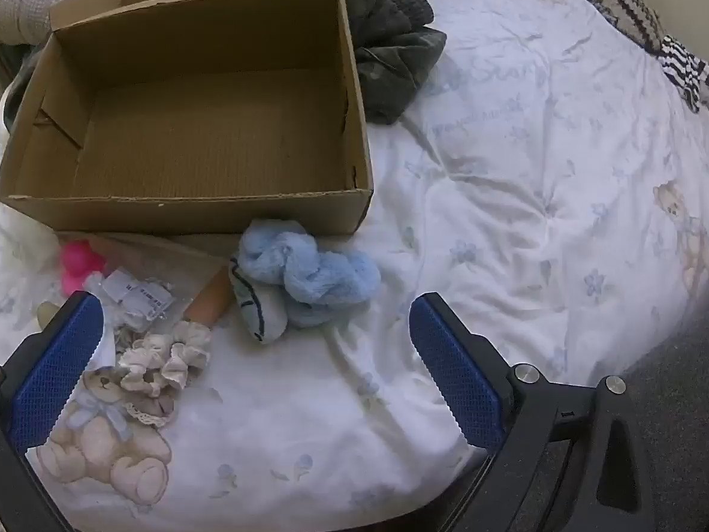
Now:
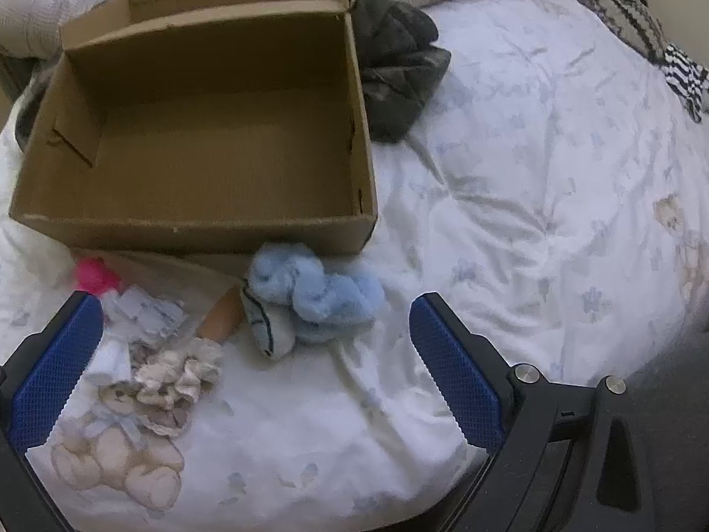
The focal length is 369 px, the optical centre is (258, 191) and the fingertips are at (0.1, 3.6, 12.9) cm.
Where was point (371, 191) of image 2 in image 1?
[366, 167]
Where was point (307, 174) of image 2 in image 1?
[299, 153]
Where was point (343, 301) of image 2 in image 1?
[337, 281]
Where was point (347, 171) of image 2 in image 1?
[341, 149]
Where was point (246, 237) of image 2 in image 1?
[234, 213]
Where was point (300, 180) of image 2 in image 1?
[292, 159]
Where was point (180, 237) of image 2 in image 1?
[166, 214]
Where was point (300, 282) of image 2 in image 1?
[292, 260]
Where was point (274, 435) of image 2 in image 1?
[266, 424]
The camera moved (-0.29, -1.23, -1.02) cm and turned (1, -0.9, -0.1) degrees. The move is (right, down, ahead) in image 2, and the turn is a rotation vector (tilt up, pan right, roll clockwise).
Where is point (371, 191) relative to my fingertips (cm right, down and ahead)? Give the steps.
In image 1: (366, 167)
Lens distortion: too large to triangulate
Estimated depth ≈ 21.8 cm
Right of the camera ≈ 6.9 cm
Down from the camera ≈ 0.0 cm
From the fingertips = (right, down, depth) - fingertips = (6.9, 0.0, 21.8) - (0.1, 3.6, 12.9) = (6.8, -3.6, 8.9) cm
Between the fingers? no
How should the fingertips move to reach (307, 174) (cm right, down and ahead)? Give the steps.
In image 1: (299, 153)
Lens distortion: too large to triangulate
Estimated depth ≈ 33.7 cm
Right of the camera = (x - centre x) · depth / focal length = (307 - 258) · 33.7 / 369 = 4.5 cm
Down from the camera = (y - centre y) · depth / focal length = (174 - 191) · 33.7 / 369 = -1.6 cm
From the fingertips = (right, down, depth) - fingertips = (4.5, -1.6, 33.7) - (0.1, 3.6, 12.9) = (4.4, -5.2, 20.8) cm
Between the fingers? no
